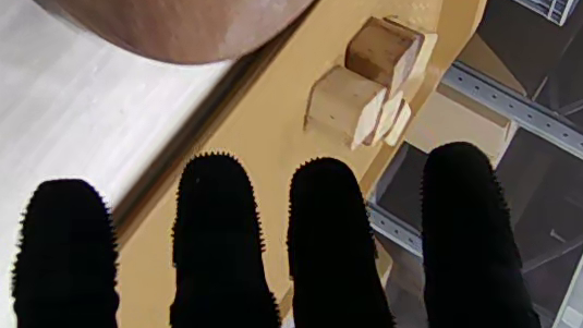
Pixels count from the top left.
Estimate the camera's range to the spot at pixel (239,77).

It's about 0.228 m away.

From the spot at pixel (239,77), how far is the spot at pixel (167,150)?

Looks like 0.042 m.

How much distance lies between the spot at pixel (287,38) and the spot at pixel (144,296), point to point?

They're about 0.120 m apart.

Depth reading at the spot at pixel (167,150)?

About 0.209 m from the camera.

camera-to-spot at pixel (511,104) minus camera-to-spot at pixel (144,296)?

By about 0.384 m.

